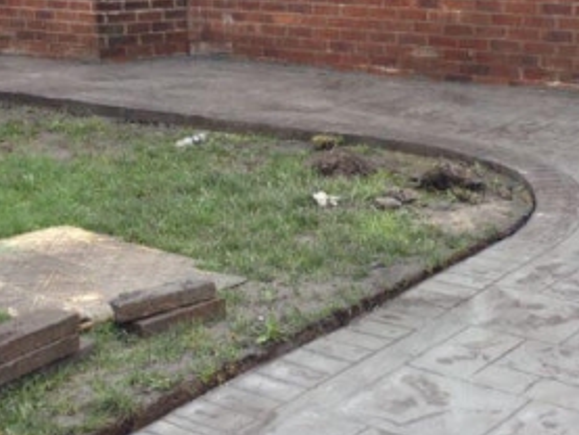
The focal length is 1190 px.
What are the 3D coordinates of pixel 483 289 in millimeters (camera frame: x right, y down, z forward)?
(773, 287, 4702)

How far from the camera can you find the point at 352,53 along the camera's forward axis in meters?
9.54

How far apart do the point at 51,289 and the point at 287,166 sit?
2.07m

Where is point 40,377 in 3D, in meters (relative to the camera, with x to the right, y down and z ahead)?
(-0.80, 0.51, 3.96)

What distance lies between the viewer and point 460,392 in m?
3.82

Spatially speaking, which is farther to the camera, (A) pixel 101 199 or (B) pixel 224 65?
(B) pixel 224 65

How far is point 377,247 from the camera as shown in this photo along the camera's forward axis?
515cm

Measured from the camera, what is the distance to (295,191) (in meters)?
6.04

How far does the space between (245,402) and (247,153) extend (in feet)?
10.8

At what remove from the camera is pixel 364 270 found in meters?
4.90

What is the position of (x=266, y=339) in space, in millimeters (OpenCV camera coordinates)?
(-78, 426, 4216)

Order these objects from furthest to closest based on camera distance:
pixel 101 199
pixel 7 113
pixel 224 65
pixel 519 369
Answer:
pixel 224 65
pixel 7 113
pixel 101 199
pixel 519 369

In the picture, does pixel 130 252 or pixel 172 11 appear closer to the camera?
pixel 130 252

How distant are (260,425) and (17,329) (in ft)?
2.91

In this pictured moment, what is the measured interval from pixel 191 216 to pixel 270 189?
0.57 metres

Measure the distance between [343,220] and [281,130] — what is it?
6.56 feet

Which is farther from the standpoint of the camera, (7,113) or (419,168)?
(7,113)

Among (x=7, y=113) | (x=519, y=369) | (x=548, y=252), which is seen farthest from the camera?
(x=7, y=113)

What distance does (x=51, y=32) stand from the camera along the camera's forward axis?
10.7 metres

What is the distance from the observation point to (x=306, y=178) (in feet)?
20.6

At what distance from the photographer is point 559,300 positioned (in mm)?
4547

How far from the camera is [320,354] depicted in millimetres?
4183

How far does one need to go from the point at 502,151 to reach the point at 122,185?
214cm
